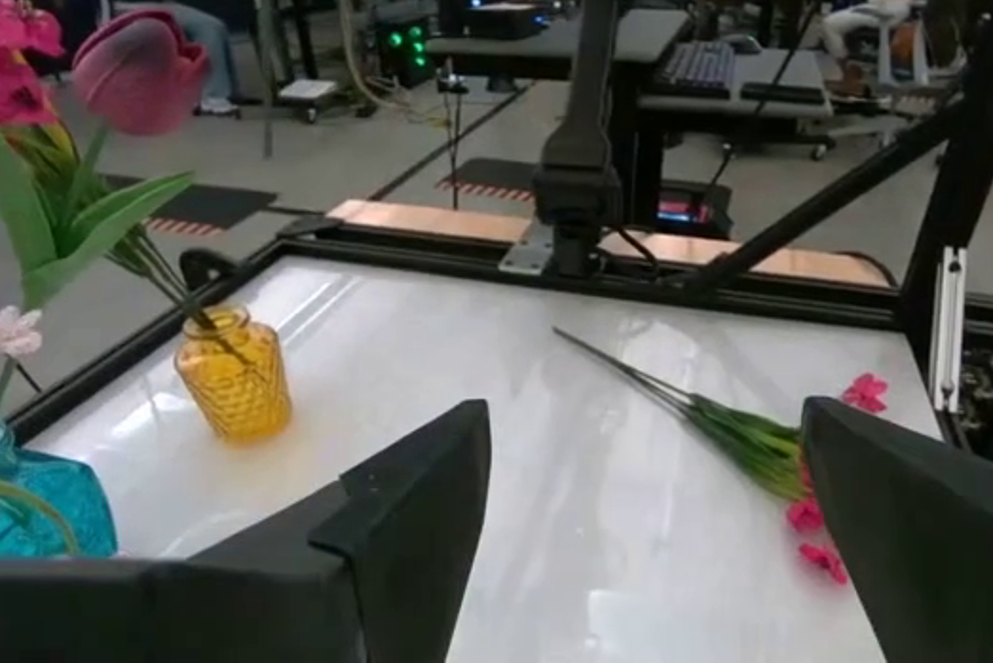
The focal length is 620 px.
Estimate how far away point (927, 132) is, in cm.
54.2
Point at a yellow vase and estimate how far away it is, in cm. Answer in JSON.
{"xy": [228, 356], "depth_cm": 46.8}
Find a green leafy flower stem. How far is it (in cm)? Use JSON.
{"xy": [760, 443], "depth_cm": 47.5}
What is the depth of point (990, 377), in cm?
64.2
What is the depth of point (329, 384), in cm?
56.3
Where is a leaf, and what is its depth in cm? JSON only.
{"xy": [122, 208], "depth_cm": 25.9}
